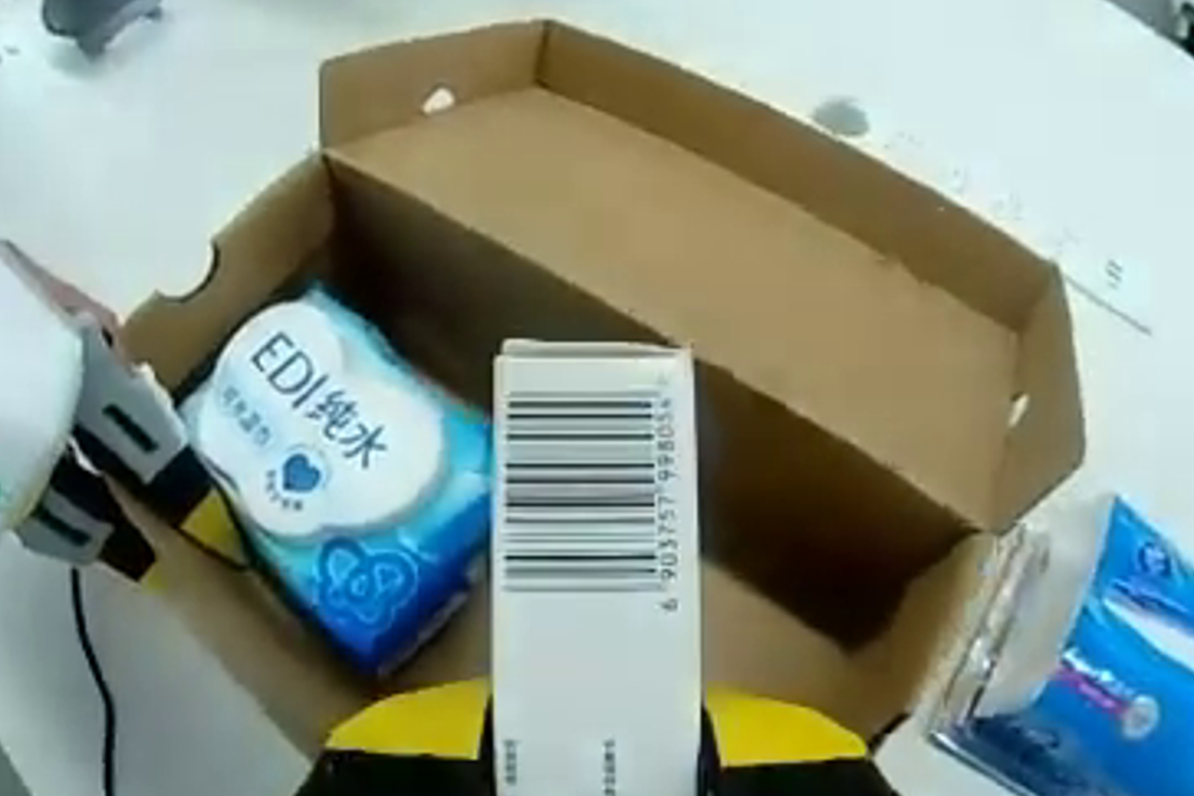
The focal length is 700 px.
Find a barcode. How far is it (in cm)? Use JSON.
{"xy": [583, 481], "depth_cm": 10.0}
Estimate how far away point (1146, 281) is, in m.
0.340
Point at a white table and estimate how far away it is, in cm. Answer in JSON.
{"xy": [952, 1], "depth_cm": 52.4}
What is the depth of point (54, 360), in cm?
14.1
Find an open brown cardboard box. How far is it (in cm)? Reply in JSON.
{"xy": [791, 284], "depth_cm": 25.6}
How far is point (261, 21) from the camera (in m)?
0.513
